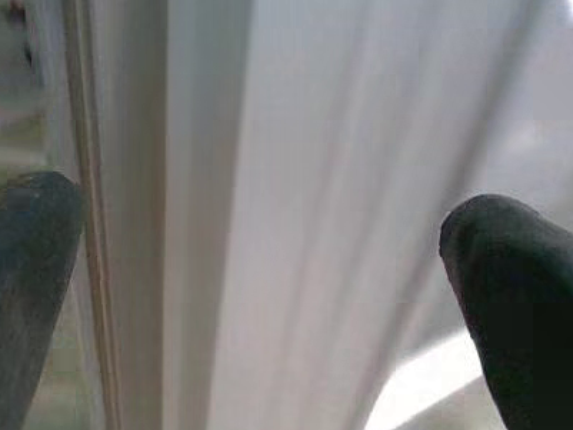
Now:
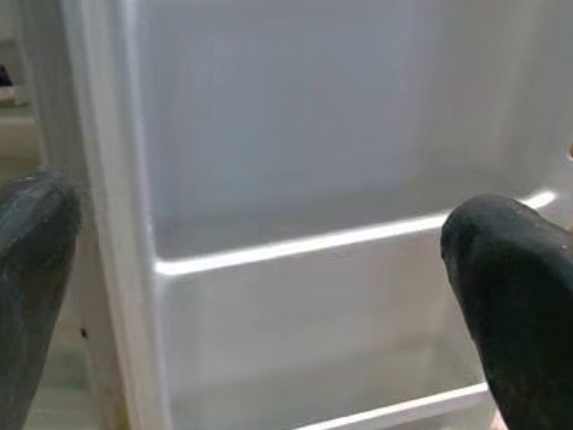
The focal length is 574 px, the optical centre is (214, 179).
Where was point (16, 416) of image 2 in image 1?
on the gripper
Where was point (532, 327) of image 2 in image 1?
on the gripper
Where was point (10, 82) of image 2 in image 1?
out of view
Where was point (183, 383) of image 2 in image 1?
out of view
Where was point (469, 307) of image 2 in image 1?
on the gripper
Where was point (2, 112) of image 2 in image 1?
out of view
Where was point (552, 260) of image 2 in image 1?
on the gripper
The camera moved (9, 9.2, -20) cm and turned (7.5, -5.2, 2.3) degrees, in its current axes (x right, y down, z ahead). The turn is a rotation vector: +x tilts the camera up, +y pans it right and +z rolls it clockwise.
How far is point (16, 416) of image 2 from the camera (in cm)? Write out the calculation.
Same point in image 1: it moves with the camera, so can't triangulate
Depth by eye ≈ 7.7 cm
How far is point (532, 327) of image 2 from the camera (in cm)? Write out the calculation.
Same point in image 1: it moves with the camera, so can't triangulate
Depth by eye ≈ 7.7 cm
